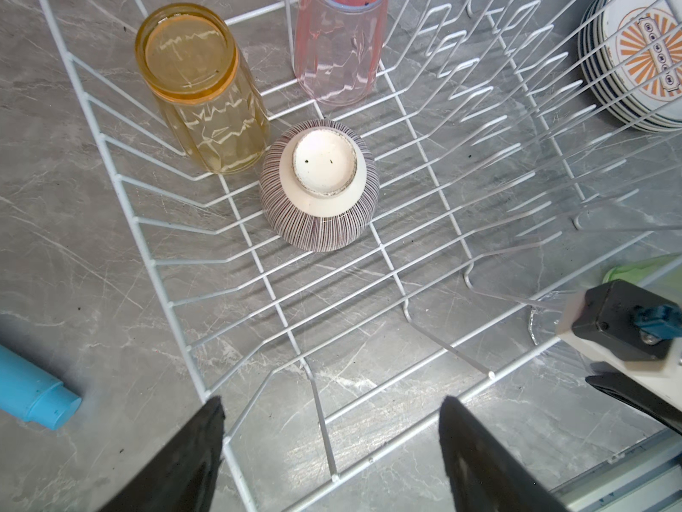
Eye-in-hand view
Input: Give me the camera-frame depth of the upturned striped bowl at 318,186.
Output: about 21.7 centimeters
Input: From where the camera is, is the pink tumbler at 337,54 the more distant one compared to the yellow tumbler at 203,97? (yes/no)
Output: yes
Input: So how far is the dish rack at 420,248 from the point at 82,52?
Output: about 39.2 centimeters
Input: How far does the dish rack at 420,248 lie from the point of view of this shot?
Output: about 30.7 centimeters
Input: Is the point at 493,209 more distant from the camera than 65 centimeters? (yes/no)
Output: no
